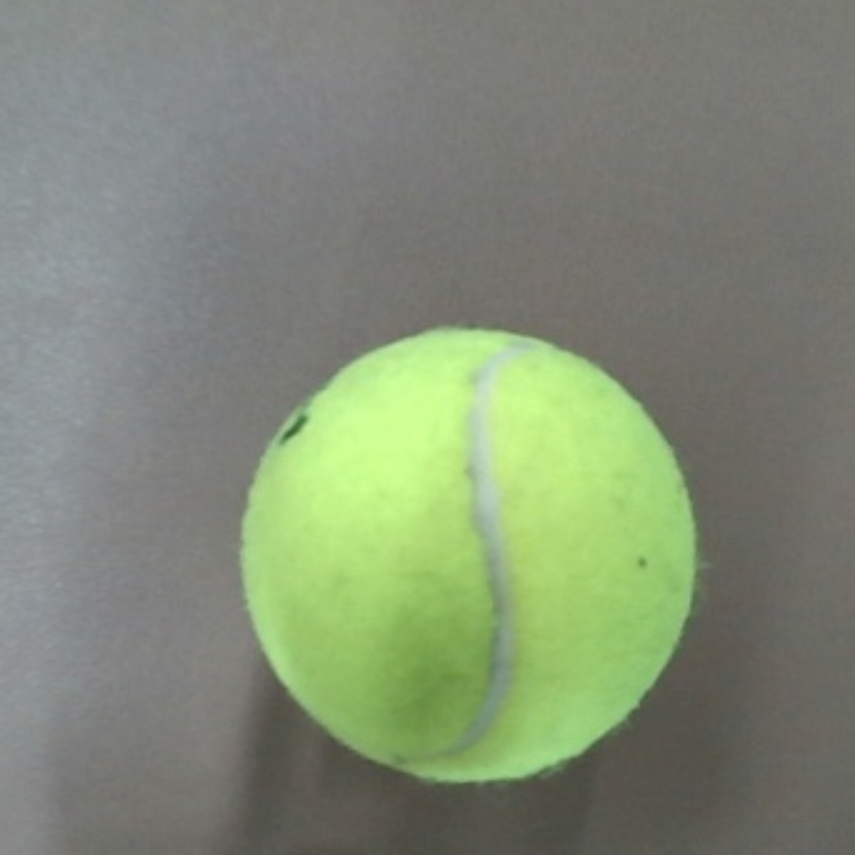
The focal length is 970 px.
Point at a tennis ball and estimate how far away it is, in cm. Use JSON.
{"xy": [473, 538], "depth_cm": 12.1}
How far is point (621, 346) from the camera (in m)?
0.170
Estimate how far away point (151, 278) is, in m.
0.161
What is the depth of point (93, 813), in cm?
16.8
